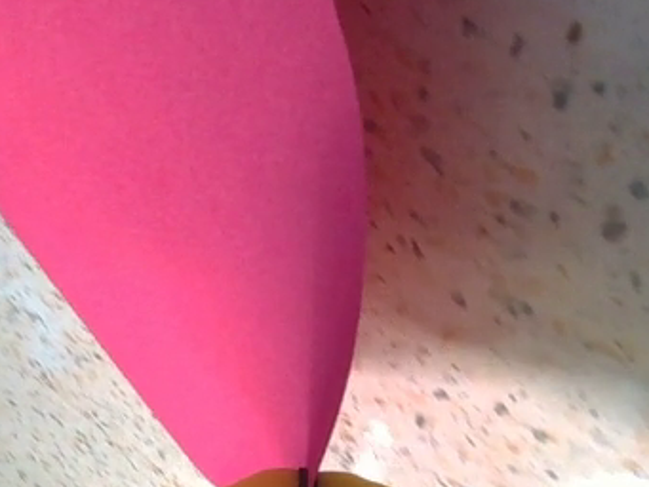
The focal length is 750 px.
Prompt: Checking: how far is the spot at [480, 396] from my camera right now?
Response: 11 centimetres

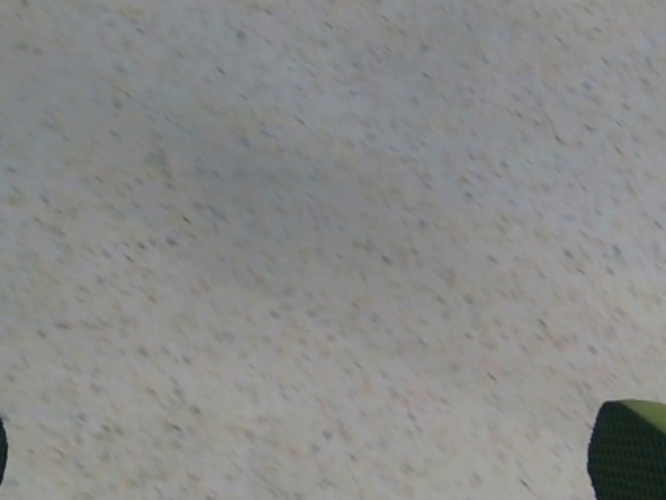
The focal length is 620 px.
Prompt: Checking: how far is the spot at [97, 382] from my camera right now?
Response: 24 centimetres

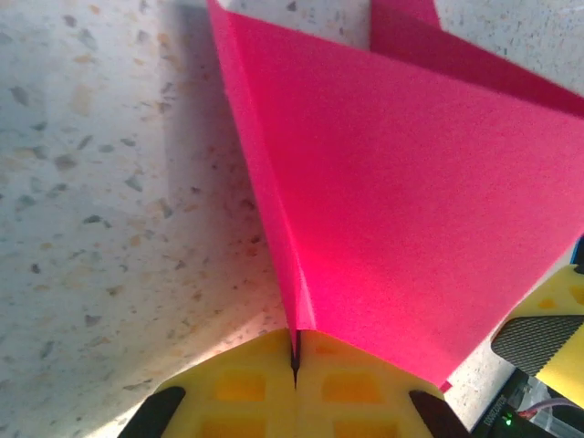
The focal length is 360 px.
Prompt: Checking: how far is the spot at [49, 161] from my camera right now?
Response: 6 centimetres

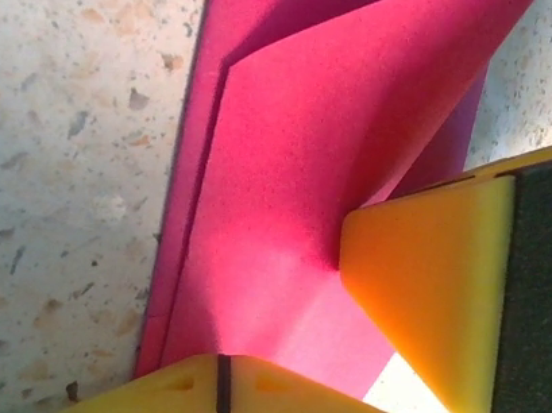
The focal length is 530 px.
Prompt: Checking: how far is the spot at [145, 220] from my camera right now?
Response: 8 centimetres

